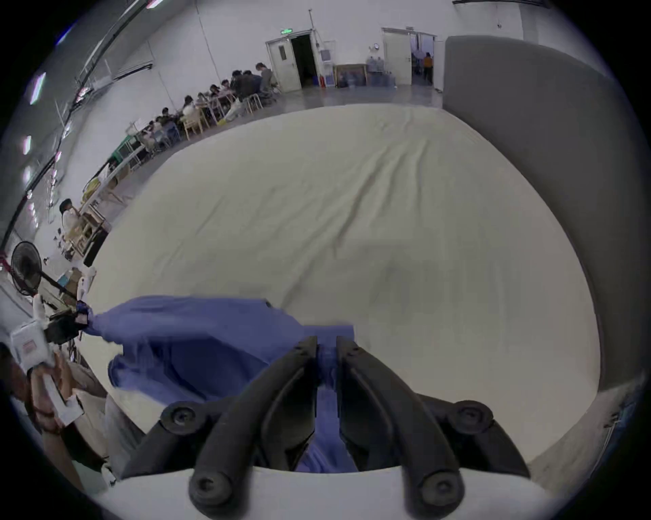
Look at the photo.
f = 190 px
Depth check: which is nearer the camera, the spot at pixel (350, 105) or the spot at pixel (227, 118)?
The spot at pixel (350, 105).
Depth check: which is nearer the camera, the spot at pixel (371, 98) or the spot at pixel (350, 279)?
The spot at pixel (350, 279).
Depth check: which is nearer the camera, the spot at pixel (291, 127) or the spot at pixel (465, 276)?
The spot at pixel (465, 276).
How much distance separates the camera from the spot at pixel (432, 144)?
49.6cm.
